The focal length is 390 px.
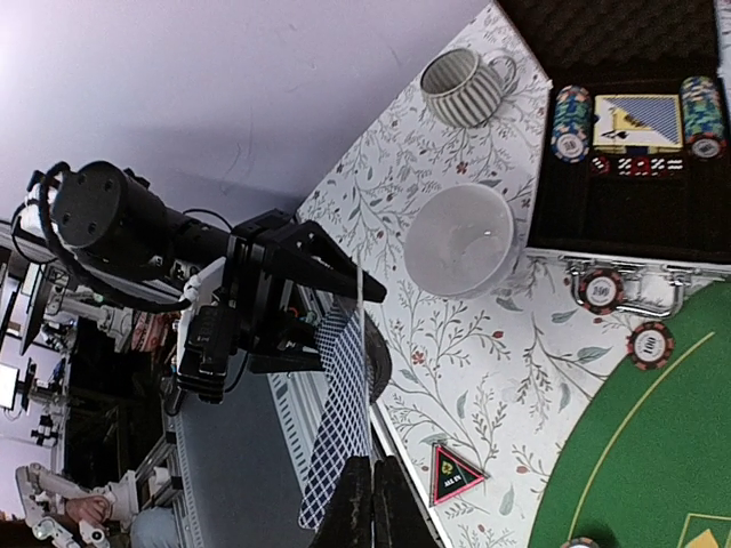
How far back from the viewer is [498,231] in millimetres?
368

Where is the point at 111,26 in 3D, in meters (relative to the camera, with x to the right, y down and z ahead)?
(-0.384, -0.367, 0.415)

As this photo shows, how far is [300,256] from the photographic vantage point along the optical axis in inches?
9.08

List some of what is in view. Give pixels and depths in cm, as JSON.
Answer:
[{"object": "ribbed mug", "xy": [463, 86], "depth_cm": 40.7}, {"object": "white bowl", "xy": [460, 240], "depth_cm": 40.3}]

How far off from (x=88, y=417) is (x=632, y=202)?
159.62 inches

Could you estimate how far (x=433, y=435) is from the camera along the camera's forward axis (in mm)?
371

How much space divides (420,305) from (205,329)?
0.291 m

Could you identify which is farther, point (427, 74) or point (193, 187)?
point (193, 187)

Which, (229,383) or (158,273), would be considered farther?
(229,383)

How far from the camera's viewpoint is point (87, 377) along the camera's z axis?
2984 millimetres

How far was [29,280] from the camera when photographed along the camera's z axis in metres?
0.724

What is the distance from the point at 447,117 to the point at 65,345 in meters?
4.154

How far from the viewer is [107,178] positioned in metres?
0.193

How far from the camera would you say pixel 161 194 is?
63.8 cm

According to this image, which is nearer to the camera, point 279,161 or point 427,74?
point 427,74

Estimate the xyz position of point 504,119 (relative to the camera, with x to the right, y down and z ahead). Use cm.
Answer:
(17.2, -19.3, 44.6)

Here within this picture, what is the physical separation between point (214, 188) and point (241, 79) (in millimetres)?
212

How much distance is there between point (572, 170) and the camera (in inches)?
13.97
